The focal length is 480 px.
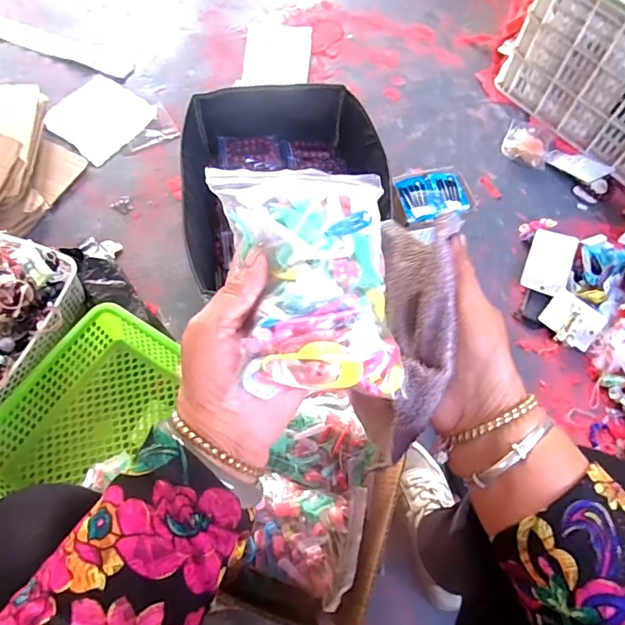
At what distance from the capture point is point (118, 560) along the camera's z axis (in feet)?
0.793

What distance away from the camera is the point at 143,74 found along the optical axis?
115.4cm

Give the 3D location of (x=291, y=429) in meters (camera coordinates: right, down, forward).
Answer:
(-0.022, 0.123, 0.512)

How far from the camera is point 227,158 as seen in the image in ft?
3.069

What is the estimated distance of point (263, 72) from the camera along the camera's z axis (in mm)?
1185

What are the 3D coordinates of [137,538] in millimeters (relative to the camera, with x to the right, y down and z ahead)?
(-88, 113, 243)

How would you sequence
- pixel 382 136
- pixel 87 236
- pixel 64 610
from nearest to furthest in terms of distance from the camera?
1. pixel 64 610
2. pixel 87 236
3. pixel 382 136

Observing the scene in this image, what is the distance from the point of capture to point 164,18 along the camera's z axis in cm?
127.5

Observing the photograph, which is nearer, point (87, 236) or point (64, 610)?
point (64, 610)

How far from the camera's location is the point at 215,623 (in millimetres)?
670

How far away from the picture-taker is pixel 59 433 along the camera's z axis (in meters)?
0.779

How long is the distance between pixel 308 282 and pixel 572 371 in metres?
0.785

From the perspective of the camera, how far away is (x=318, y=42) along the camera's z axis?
4.097 ft

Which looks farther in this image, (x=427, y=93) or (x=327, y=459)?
(x=427, y=93)

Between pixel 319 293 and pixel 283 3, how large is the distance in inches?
53.98

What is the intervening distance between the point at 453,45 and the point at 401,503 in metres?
1.154

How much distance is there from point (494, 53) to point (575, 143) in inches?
13.48

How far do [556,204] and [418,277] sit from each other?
905 millimetres

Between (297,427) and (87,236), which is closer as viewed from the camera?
(297,427)

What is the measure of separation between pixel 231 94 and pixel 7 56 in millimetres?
658

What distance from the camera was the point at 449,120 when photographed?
45.77 inches

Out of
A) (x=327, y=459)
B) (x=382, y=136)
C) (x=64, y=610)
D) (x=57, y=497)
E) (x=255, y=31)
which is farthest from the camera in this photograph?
(x=255, y=31)

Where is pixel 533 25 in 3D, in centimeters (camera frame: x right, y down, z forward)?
(48.8, -63.2, 106.7)
